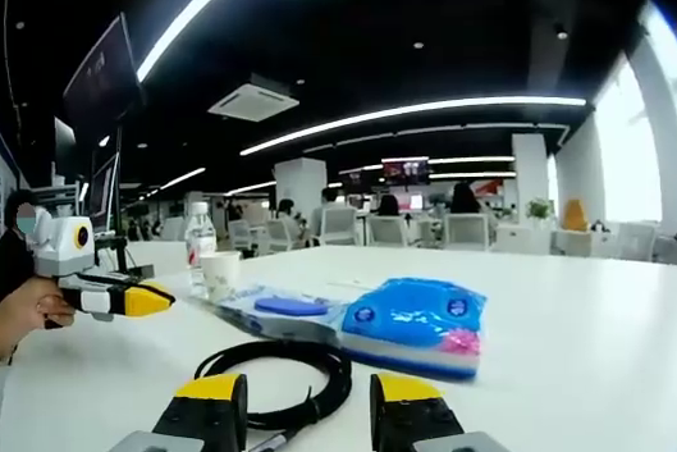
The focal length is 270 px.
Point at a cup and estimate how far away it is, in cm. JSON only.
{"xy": [220, 266], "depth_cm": 44.8}
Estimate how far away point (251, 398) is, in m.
0.200
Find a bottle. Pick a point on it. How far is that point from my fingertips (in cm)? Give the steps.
Where the fingertips would meet: pixel (324, 367), depth ≈ 12.8 cm
Bottle: pixel (200, 234), depth ≈ 47.7 cm
Ahead = object depth - fingertip depth = 47.7 - 12.8 = 34.9 cm
Right of the fingertips ≈ -19.8 cm
Down from the fingertips ≈ -9.5 cm
Straight-line distance = √(ahead² + right² + down²) = √(34.9² + (-19.8)² + (-9.5)²) = 41.2 cm
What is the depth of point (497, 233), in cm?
246.5
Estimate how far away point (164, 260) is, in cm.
205.2
